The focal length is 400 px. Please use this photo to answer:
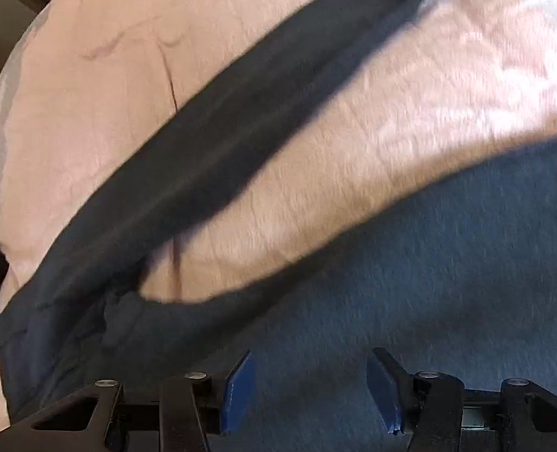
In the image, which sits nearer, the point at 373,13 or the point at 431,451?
the point at 431,451

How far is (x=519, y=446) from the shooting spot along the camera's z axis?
0.054m

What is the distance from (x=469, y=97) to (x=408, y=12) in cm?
9.6

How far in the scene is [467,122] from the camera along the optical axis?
225 millimetres

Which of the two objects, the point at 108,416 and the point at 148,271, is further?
the point at 148,271

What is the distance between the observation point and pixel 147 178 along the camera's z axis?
34.0 centimetres

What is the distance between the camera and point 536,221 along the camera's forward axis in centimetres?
17.8

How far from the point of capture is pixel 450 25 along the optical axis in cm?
25.1

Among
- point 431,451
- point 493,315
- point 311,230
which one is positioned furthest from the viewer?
point 311,230

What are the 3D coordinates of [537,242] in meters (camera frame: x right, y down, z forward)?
(0.131, 0.006, 0.175)

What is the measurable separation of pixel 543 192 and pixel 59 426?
227 millimetres

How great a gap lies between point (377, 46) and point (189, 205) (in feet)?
0.607

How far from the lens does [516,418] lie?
2.50 inches

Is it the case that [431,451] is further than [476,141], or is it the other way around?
[476,141]

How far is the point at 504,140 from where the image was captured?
0.210 m

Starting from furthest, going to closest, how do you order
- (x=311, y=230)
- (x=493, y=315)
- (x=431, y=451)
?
(x=311, y=230), (x=493, y=315), (x=431, y=451)

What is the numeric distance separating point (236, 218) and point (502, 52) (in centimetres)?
22.2

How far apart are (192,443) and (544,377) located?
6.77 inches

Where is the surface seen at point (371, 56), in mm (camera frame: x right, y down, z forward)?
(66, -128, 276)

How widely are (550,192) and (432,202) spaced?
0.221 feet

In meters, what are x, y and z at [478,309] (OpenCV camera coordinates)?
(0.098, 0.040, 0.179)

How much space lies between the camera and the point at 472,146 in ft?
0.722

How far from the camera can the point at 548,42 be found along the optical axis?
208mm
